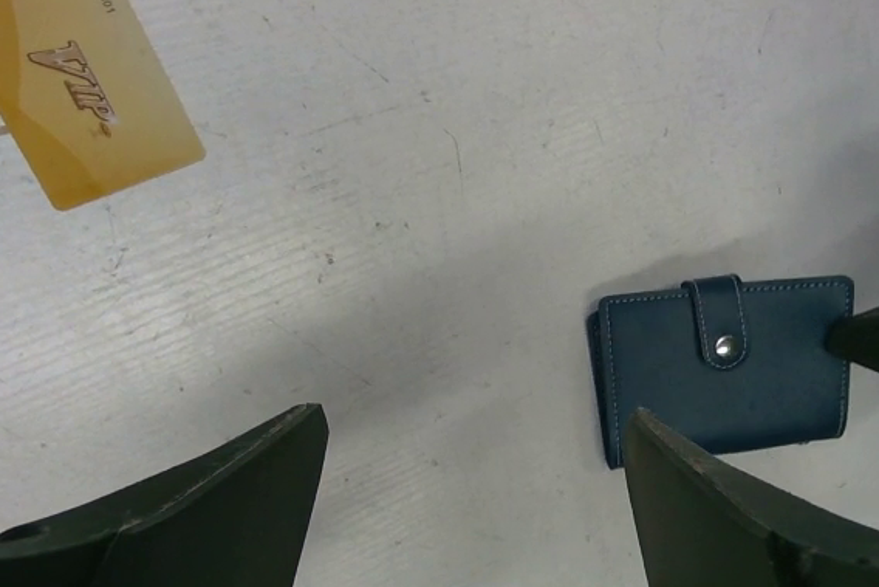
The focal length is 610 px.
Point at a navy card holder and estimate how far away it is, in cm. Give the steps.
Pixel: (723, 355)
Edges: (595, 381), (827, 351)
Apparent size = sqrt((827 - 595)**2 + (381 - 351)**2) = 234 px
Physical size ~ 10.0 cm
Depth = focal length * physical size / apparent size = 610 * 10.0 / 234 = 26.1 cm
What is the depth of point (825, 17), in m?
0.311
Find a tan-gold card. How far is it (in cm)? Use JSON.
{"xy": [90, 110], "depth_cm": 21.0}
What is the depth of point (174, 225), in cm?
22.0
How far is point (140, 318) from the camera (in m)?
0.218
